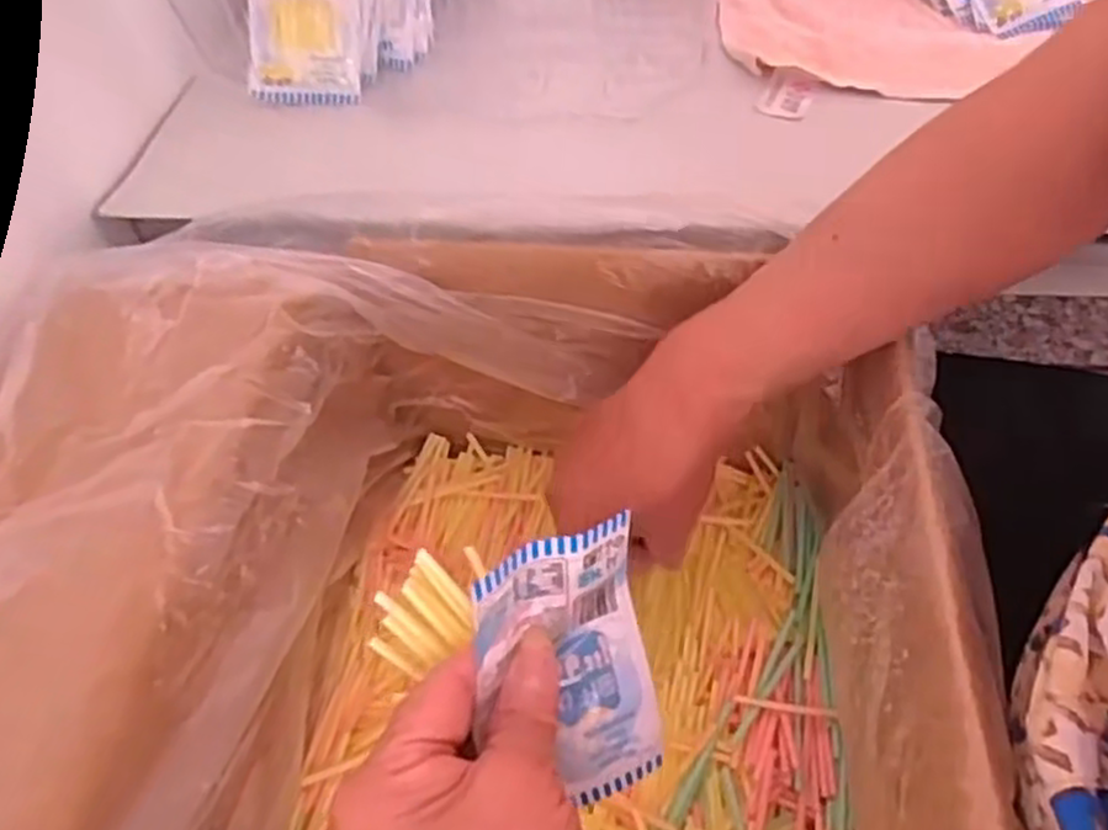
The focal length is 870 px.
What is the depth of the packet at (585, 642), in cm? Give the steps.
Opposite edges: (537, 539), (580, 809)
True span ≈ 9.5 cm
Apparent span = √((580 - 537)² + (809 - 539)²) = 273 px
Distance = focal length × true span / apparent span = 870 × 9.5 / 273 = 30.3 cm
